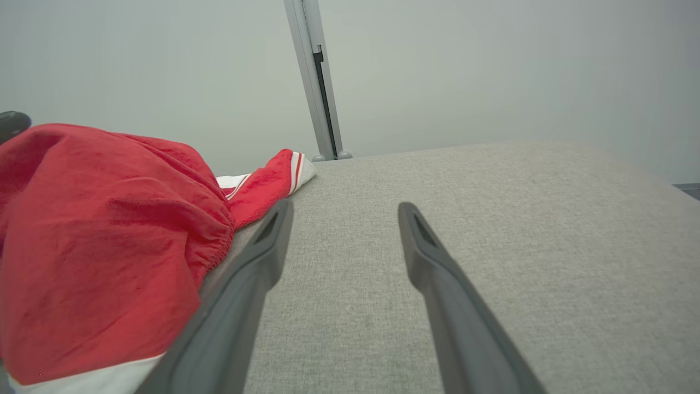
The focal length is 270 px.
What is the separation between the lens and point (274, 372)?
0.162m

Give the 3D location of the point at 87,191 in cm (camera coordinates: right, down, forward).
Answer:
(-15.4, -0.1, 15.2)

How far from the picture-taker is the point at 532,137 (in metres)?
0.640

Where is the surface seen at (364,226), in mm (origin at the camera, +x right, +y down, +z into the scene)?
(15, 31, 257)

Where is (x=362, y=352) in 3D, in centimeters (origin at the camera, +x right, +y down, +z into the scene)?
(0.9, 9.8, 16.4)

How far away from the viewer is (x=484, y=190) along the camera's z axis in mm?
283

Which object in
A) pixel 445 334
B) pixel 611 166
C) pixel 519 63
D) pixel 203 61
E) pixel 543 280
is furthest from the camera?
pixel 203 61

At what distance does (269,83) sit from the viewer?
0.625 meters

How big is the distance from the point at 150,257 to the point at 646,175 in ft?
1.511

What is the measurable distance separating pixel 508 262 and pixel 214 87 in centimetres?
69.5

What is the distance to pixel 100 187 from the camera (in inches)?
6.22

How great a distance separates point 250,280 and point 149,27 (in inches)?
30.13

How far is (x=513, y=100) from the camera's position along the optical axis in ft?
1.974

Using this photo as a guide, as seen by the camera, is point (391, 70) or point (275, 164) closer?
point (275, 164)

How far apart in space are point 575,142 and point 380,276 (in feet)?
1.151

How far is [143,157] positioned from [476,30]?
2.020 ft

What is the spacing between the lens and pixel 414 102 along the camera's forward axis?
62.5cm

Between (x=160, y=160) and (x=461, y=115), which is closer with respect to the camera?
(x=160, y=160)

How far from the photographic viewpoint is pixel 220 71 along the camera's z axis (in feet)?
2.025

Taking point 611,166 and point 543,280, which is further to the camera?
point 611,166

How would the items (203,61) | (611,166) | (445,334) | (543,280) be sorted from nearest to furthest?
(445,334)
(543,280)
(611,166)
(203,61)

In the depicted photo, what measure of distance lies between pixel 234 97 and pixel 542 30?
687mm

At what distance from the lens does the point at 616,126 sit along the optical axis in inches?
23.92
